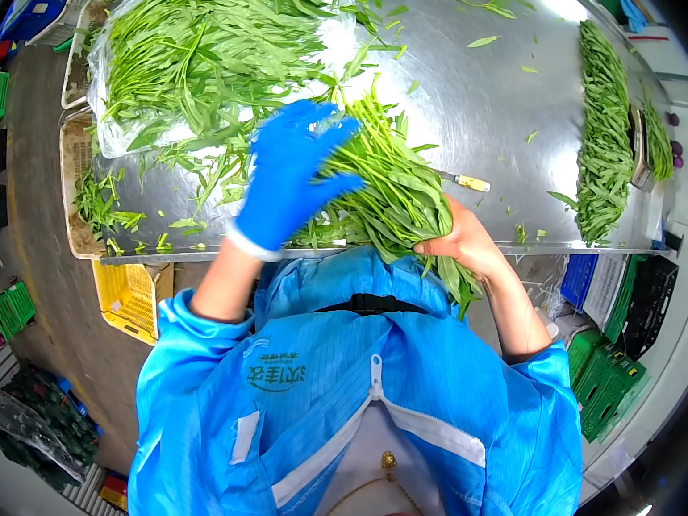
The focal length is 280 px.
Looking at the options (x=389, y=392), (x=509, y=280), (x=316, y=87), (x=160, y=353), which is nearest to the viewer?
(x=389, y=392)

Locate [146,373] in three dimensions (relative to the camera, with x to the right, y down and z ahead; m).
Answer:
(-0.247, 0.147, 0.256)

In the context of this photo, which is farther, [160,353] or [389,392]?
[160,353]

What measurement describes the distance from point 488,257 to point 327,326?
21.5cm

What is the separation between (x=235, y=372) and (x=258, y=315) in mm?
297

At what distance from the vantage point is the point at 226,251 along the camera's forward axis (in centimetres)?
27.1

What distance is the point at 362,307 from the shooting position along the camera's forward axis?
320 mm

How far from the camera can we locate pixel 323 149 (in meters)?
0.257

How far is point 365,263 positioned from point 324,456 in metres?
0.291

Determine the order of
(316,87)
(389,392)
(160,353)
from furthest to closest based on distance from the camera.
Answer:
(316,87)
(160,353)
(389,392)

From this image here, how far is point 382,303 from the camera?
1.080 ft

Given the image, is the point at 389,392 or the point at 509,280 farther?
the point at 509,280

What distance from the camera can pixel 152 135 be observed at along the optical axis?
0.432 m

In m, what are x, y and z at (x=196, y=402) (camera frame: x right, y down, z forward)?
(-0.119, 0.119, 0.178)

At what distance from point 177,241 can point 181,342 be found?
386 millimetres

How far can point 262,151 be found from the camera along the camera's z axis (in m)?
0.253

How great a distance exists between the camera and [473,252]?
0.311 meters

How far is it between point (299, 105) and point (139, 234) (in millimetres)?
482

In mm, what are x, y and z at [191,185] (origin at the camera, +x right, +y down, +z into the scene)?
(-329, -161, 517)

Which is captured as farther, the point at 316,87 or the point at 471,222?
the point at 316,87

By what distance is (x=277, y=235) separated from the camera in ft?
0.860

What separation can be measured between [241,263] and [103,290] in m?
1.335

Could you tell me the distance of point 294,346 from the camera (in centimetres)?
23.8
